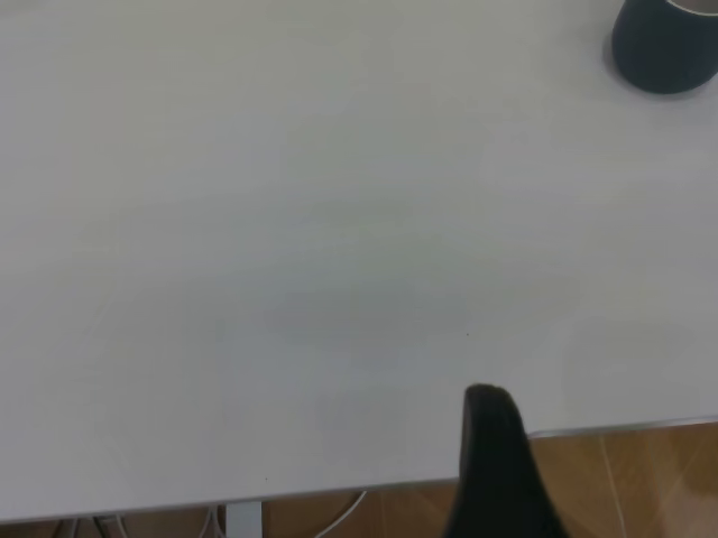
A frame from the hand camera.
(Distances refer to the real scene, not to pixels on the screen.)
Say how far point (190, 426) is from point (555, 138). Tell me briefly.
I'd say 36.1 cm.
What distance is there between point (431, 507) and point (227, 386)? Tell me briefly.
Roughly 90.7 cm.
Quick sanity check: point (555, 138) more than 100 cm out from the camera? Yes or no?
no
